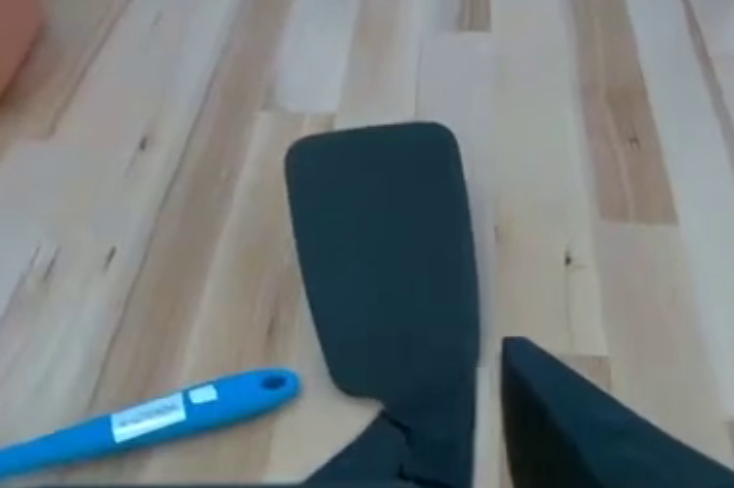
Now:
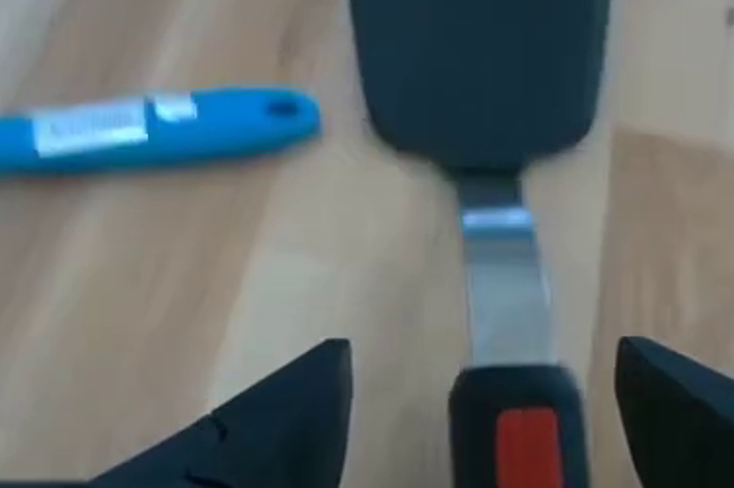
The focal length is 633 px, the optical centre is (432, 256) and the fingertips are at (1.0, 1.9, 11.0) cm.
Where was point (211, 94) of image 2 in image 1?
[224, 380]
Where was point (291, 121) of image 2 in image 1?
[280, 390]
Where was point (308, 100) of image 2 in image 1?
[289, 373]
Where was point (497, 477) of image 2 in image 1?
out of view
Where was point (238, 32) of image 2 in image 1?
[236, 329]
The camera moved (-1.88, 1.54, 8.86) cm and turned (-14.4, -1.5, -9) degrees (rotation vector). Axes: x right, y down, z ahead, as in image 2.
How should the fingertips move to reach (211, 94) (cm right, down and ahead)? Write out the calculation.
In image 1: (224, 380)
Lens distortion: small
With the camera's turn undone = (224, 380) rotated by (14.4, 1.5, 9) degrees = (240, 188)
Disparity in y = 188 - 94 = 94 px
Pixels from centre = 188 - 256 = -68 px
Depth = (focal length × move down - pixels from centre × move ahead) / disparity = (633 × 1.54 - (-68) × 8.86) / 94 = (974.82 - (-602.48)) / 94 = 1577.3 / 94 = 16.8 cm
Right of the camera = (x - centre x) × depth / focal length = (211 - 432) × 16.8 / 633 = -5.9 cm
Down from the camera = (y - centre y) × depth / focal length = (94 - 256) × 16.8 / 633 = -4.3 cm
From the fingertips = (right, down, depth) - fingertips = (-5.9, -4.3, 16.8) - (1.0, 1.9, 11.0) = (-6.9, -6.2, 5.8) cm
Would the fingertips close on that exact spot? no
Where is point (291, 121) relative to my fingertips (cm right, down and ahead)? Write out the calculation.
In image 1: (280, 390)
Lens distortion: small
With the camera's turn undone = (280, 390) rotated by (14.4, 1.5, 9) degrees = (293, 206)
Disparity in y = 206 - 121 = 85 px
Pixels from centre = 206 - 256 = -50 px
Depth = (focal length × move down - pixels from centre × move ahead) / disparity = (633 × 1.54 - (-50) × 8.86) / 85 = (974.82 - (-443)) / 85 = 1417.82 / 85 = 16.7 cm
Right of the camera = (x - centre x) × depth / focal length = (291 - 432) × 16.7 / 633 = -3.7 cm
Down from the camera = (y - centre y) × depth / focal length = (121 - 256) × 16.7 / 633 = -3.6 cm
From the fingertips = (right, down, depth) - fingertips = (-3.7, -3.6, 16.7) - (1.0, 1.9, 11.0) = (-4.7, -5.5, 5.7) cm
Would the fingertips close on that exact spot? no
